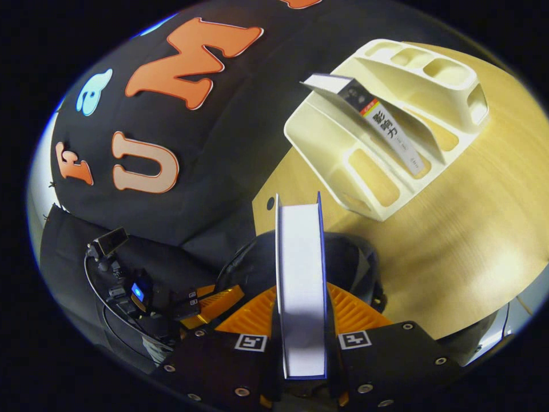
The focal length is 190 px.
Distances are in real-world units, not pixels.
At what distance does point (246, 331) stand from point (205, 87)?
0.583 meters

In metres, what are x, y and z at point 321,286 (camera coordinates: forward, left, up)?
(0.112, -0.030, -0.062)

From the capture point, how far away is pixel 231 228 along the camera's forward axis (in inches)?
39.60

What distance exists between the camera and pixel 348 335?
2.36 inches

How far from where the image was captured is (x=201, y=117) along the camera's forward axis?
1.563ft

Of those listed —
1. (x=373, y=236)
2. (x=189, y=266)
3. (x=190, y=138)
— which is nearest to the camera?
(x=373, y=236)

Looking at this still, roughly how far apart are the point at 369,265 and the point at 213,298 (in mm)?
239

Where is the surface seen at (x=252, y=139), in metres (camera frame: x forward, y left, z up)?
(0.600, 0.081, 0.261)

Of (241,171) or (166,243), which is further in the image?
(166,243)

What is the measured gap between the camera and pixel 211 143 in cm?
57.1

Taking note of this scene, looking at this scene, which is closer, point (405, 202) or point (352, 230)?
point (405, 202)

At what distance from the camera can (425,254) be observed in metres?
0.200

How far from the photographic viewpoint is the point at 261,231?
71.4 cm

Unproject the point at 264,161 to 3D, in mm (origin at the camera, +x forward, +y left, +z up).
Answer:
(698, 41, 197)

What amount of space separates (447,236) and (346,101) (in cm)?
24.7

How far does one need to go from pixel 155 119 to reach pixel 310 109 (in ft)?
1.545

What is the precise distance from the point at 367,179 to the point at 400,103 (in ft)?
0.737

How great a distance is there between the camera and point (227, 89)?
0.418 m

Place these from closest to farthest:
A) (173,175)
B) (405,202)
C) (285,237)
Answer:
(285,237) < (405,202) < (173,175)

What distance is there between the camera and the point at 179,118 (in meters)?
0.454

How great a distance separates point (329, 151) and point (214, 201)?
0.587 meters

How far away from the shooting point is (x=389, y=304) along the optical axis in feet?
0.734
